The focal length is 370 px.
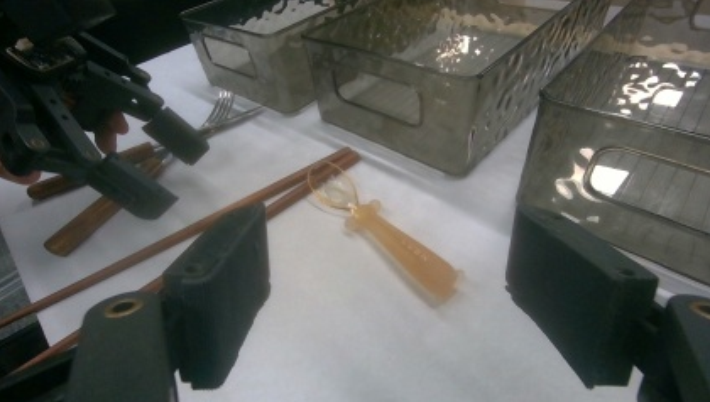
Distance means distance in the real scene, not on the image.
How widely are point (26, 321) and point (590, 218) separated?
33.4cm

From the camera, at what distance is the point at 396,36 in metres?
0.386

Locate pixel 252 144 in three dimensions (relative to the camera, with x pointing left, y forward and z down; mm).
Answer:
(90, 322, -50)

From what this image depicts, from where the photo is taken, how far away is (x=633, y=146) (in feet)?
0.543

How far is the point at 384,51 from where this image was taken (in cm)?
37.9

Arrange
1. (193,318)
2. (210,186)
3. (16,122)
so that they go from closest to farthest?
(193,318), (16,122), (210,186)

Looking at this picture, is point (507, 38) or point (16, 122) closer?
point (16, 122)

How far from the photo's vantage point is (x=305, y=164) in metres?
0.293

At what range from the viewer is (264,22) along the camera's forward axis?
1.474ft

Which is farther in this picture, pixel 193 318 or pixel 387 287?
pixel 387 287

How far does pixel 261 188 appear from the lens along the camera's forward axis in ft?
0.911

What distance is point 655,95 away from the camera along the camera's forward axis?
0.309 m

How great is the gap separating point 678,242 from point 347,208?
18.0 cm

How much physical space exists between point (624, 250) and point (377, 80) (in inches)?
7.18

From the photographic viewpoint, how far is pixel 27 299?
0.234 metres

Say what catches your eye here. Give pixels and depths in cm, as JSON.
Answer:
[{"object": "spoon", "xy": [394, 244], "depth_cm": 22.3}, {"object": "fork", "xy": [218, 114], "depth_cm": 36.3}]

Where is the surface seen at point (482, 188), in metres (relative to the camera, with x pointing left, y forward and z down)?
(-0.088, 0.253, -0.009)

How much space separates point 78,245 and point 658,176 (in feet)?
1.140
